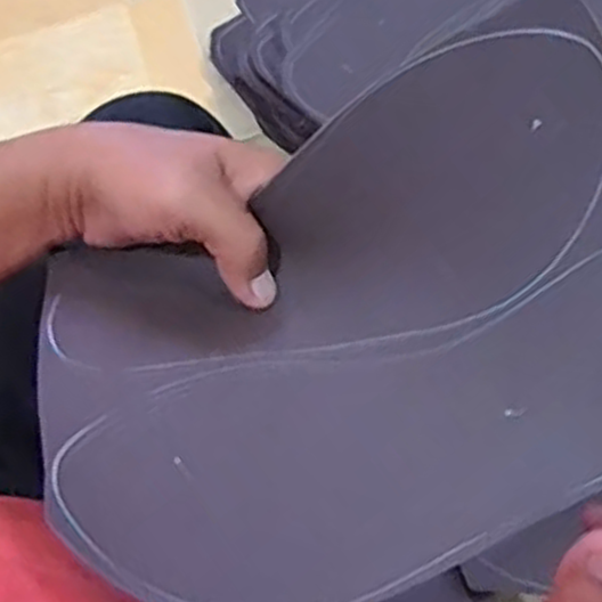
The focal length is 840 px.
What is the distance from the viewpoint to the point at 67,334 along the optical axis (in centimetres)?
35.6

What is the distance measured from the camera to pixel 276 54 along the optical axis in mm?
614

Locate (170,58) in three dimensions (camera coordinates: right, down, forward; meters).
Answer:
(-0.108, -0.205, 0.705)

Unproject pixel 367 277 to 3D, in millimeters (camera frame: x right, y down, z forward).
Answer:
(28, -11, 349)

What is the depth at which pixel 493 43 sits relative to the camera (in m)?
0.308

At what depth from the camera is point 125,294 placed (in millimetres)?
378

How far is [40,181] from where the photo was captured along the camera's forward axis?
14.55 inches

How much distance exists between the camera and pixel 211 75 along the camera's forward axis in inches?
27.47

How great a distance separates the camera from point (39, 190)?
1.215ft

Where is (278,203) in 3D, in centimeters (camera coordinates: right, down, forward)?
(-0.9, -4.2, 35.4)

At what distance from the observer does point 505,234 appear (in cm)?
32.4

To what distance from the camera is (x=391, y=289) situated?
1.132ft
